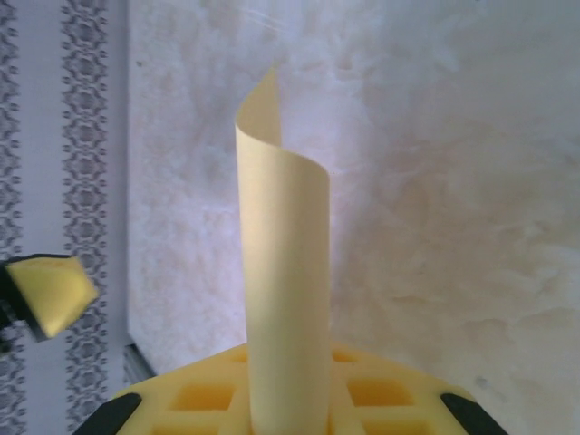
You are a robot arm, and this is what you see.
1. what is distance between the spot at pixel (x=45, y=191) and the spot at pixel (x=307, y=45)
Report lengths in cm.
57.5 centimetres
2. How far does the spot at pixel (x=15, y=233) lie from the point of view of this shot in cm?
59.6 centimetres
3. how far away is the spot at pixel (x=480, y=130) from the camera in this shot
Report lengths in cm.
15.5 centimetres
4. Depth reading at the spot at pixel (x=269, y=60) in cm?
28.2 centimetres
5. For this image, determine the depth of the spot at pixel (x=210, y=217). Report lengths in cm.
37.7 centimetres
6. Report the depth value at the spot at pixel (x=45, y=191). Report lengths in cm.
61.2 centimetres
7. Could you estimate how far the spot at pixel (x=307, y=45) is from the camera in cm?
24.5 centimetres
